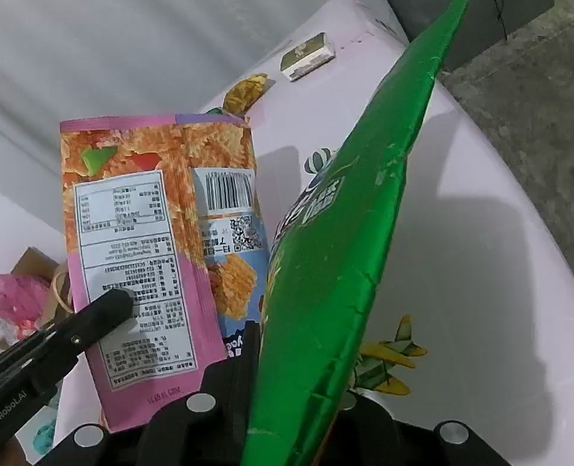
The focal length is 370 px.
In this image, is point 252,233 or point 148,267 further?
point 252,233

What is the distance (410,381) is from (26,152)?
150.0 centimetres

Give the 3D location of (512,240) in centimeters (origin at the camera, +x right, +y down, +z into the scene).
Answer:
(13.6, 0.4, 18.9)

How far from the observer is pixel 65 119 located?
1.092 m

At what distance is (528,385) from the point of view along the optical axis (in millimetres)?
142

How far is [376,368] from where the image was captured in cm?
20.0

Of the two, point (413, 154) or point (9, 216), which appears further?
point (9, 216)

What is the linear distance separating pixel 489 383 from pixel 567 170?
723 millimetres

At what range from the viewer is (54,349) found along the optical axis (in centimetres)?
13.8

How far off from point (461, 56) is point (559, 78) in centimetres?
32.9

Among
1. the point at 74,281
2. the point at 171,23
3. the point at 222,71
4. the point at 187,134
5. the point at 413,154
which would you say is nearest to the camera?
the point at 74,281

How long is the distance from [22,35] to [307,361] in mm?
1341

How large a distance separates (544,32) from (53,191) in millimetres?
1842

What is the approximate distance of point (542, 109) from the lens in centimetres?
72.1

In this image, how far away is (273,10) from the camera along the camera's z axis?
3.127 feet

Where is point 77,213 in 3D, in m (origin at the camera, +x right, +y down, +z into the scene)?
(-0.119, -0.012, 0.184)

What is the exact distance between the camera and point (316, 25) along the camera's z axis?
0.589m

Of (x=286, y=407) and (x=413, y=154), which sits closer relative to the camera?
(x=286, y=407)

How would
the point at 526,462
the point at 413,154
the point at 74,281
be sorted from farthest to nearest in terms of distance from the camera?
the point at 413,154, the point at 74,281, the point at 526,462

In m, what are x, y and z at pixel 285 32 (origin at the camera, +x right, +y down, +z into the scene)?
(0.003, -0.624, 1.011)

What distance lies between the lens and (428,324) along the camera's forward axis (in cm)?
19.6

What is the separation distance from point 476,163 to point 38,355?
11.39 inches

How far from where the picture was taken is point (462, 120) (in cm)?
27.0
